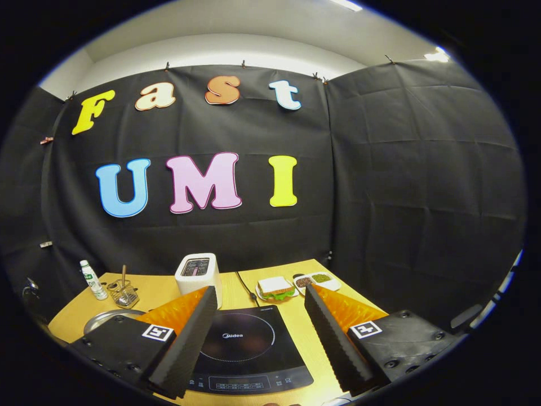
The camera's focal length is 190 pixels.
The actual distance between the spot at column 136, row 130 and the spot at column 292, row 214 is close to 1.00 metres.
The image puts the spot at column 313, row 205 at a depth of 1.07 metres.
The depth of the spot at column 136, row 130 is 0.67 metres.
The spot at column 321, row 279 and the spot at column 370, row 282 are 0.48 metres apart.
